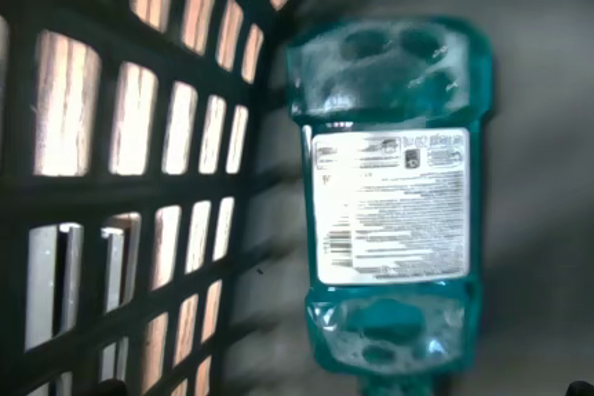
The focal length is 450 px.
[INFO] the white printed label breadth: 6 cm
